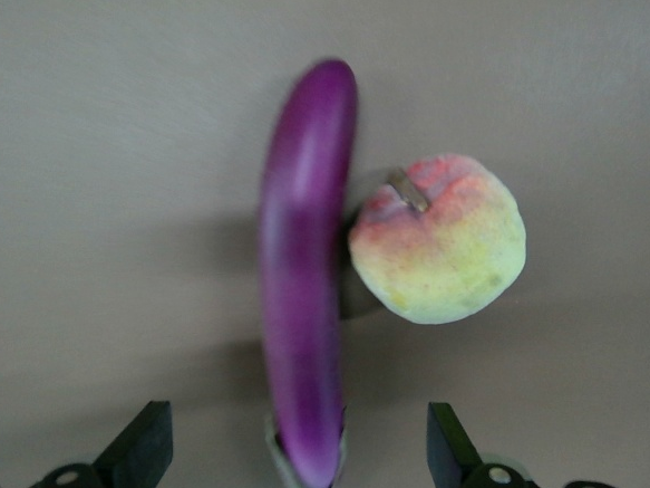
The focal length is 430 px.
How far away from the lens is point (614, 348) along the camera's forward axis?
0.273 m

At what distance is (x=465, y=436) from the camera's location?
12.4cm

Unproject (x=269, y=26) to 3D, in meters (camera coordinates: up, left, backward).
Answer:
(0.107, 0.027, -0.212)

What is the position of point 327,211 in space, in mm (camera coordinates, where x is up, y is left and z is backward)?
(15, -1, -198)

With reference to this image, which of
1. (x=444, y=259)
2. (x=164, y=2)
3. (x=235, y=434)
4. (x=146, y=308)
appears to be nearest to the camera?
(x=444, y=259)

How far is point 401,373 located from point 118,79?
21.7 cm

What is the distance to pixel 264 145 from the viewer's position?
0.728 ft

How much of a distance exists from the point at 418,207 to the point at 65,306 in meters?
0.183

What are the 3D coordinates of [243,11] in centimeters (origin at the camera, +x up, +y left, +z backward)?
(11.2, 3.9, -20.9)

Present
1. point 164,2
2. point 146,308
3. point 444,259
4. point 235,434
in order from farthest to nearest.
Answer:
point 235,434 → point 146,308 → point 164,2 → point 444,259

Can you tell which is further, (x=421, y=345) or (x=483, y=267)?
(x=421, y=345)

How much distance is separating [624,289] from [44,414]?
34.5 centimetres

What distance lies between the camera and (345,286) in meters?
0.242

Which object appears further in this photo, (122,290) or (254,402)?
(254,402)

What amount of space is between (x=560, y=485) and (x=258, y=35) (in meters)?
0.334

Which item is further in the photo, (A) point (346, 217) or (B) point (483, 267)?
(A) point (346, 217)

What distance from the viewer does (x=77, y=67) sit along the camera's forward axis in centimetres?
20.4

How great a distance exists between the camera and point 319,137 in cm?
18.9

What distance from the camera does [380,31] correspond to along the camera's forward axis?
0.718 feet

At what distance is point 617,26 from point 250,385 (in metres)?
0.285

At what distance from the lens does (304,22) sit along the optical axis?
0.214 metres

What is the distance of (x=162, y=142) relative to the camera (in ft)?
0.703

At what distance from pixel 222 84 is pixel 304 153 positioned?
2.44 inches
